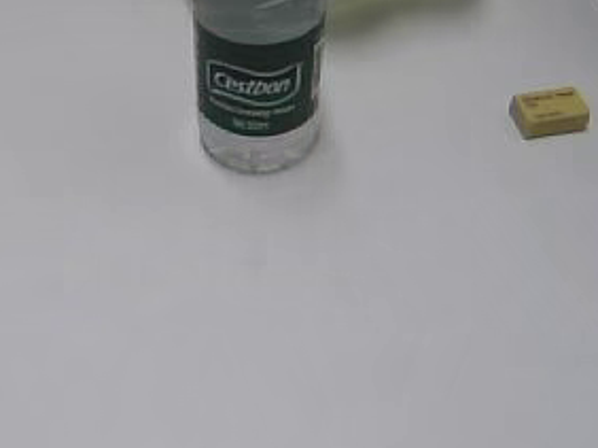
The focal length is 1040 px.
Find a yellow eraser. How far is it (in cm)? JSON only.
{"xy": [546, 113], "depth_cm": 49.5}
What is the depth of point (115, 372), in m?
0.409
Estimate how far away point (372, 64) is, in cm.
54.3
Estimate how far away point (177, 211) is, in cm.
47.2
